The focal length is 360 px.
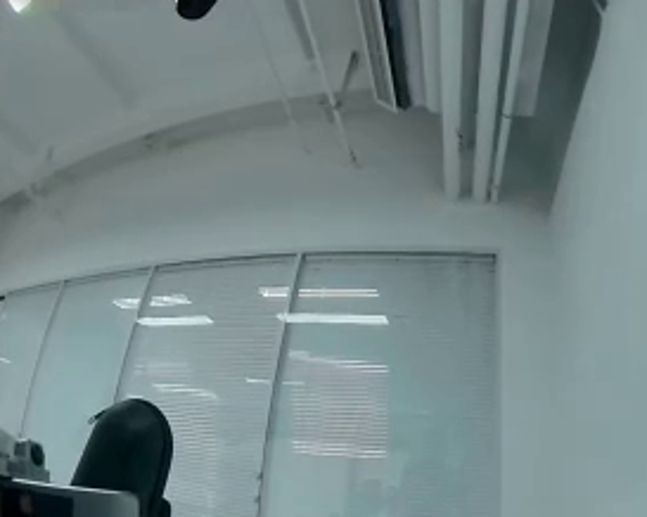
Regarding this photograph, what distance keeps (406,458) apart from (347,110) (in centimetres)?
240.9

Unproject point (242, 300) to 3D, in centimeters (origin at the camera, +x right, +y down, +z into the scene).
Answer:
(-46.0, 22.2, 218.1)

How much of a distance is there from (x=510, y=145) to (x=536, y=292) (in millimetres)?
1117

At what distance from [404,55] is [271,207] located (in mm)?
1225

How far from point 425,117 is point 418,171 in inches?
21.87

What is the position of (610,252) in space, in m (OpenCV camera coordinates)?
(0.827, -0.074, 0.868)

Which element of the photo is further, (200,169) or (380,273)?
(200,169)

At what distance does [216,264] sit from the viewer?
95.17 inches

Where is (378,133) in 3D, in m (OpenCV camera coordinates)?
(0.336, -0.868, 2.601)

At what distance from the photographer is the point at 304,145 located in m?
2.71

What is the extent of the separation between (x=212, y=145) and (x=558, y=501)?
3412 mm

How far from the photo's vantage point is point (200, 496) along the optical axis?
1629 mm

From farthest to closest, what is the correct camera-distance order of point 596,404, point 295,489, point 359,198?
1. point 359,198
2. point 295,489
3. point 596,404

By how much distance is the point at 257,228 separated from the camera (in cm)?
244.7

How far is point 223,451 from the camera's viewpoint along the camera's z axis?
171.3 centimetres

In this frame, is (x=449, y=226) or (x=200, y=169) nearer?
(x=449, y=226)

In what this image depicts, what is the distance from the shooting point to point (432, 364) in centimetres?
157.3

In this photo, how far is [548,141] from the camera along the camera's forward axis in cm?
205.7

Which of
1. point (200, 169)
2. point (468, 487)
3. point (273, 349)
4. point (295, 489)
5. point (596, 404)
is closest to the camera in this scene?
point (596, 404)

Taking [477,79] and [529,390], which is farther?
[477,79]

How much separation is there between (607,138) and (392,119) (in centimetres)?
183.1

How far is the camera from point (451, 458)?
1292mm

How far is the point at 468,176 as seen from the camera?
2.00 meters
